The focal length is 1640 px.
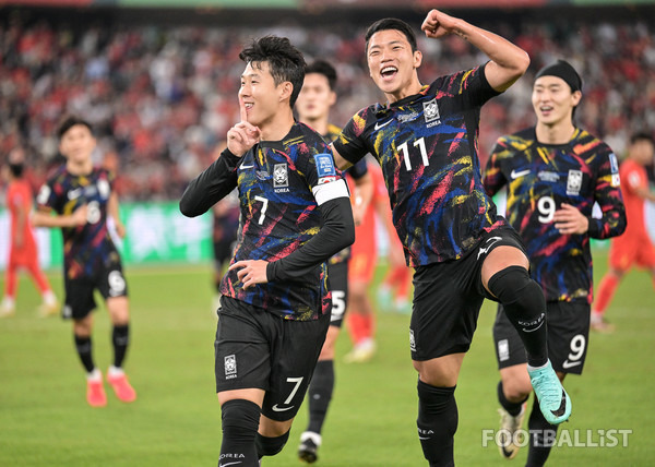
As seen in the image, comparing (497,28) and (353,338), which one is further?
(497,28)

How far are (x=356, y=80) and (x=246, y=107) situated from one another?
5000cm

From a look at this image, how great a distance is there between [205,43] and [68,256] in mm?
45291

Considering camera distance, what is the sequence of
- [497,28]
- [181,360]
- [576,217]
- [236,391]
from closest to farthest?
[236,391] < [576,217] < [181,360] < [497,28]

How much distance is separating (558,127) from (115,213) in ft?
24.9

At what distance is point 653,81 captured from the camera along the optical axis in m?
57.3

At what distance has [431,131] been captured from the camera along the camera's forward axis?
9.66 metres

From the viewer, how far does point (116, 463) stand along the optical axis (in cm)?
1254

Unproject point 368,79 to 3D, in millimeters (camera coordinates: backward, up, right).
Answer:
(-59750, 5626, 1491)

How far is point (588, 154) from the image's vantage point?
38.1ft

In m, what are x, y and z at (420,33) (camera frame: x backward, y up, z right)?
(-62.59, 7.64, 3.56)

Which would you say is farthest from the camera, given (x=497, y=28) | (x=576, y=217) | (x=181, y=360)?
(x=497, y=28)

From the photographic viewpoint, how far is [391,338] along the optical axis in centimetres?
2406

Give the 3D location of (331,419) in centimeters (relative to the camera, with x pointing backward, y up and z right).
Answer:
(-1530, -174, 4)

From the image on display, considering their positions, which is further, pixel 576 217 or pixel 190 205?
pixel 576 217

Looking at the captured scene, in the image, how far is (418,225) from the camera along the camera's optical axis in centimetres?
970

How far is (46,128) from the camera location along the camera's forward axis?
52.4m

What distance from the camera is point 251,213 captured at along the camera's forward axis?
9.09 metres

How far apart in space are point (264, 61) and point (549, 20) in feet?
183

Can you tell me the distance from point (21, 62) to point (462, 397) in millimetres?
41721

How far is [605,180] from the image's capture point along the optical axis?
11.5 m

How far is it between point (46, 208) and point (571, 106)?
22.8 feet
